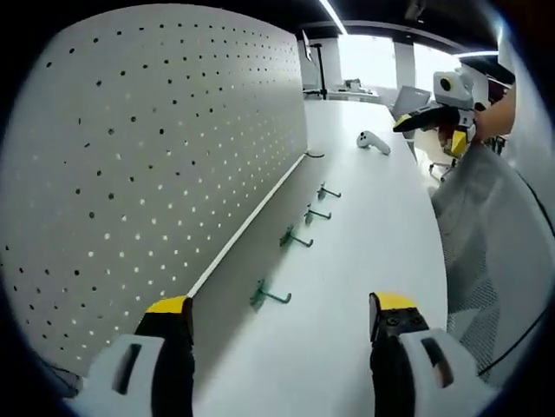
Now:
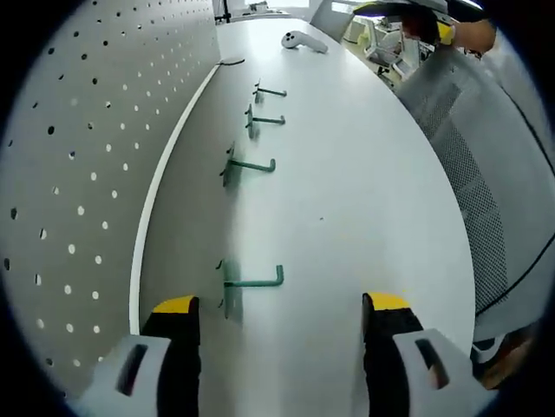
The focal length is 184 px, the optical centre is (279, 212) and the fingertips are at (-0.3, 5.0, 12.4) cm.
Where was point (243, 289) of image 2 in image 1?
[266, 297]
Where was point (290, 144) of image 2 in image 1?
[332, 233]
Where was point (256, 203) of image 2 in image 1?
[293, 261]
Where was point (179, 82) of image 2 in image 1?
[263, 162]
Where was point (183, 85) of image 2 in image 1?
[266, 167]
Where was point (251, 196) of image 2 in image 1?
[292, 257]
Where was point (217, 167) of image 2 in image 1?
[279, 234]
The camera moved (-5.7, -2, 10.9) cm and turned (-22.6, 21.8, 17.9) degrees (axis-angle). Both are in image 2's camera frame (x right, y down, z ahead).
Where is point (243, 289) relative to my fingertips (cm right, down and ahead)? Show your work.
Same point in image 1: (266, 297)
Lens distortion: too large to triangulate
Depth ≈ 12.2 cm
Right of the camera ≈ -2.6 cm
Down from the camera ≈ 5.5 cm
Offset = (right, down, depth) - fingertips = (-2.6, 5.5, 12.2) - (-0.3, 5.0, 12.4) = (-2.3, 0.5, -0.2) cm
Between the fingers? maybe
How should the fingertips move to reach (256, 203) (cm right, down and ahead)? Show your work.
Same point in image 1: (293, 261)
Lens distortion: small
Without the rotation = (293, 261) rotated by (22.6, -21.8, -17.9) degrees = (225, 192)
Parallax in x = 225 - 256 = -31 px
Pixels from centre = 225 - 279 = -54 px
Depth = (focal length × move right - pixels from centre × move ahead) / parallax = (184 × (-5.7) - (-54) × 10.9) / (-31) = (-1048.8 - (-588.6)) / (-31) = -460.2 / (-31) = 14.8 cm
Right of the camera = (x - centre x) × depth / focal length = (256 - 279) × 14.8 / 184 = -1.9 cm
Down from the camera = (y - centre y) × depth / focal length = (203 - 212) × 14.8 / 184 = -0.7 cm
Offset = (right, down, depth) - fingertips = (-1.9, -0.7, 14.8) - (-0.3, 5.0, 12.4) = (-1.6, -5.7, 2.4) cm
Between the fingers? no
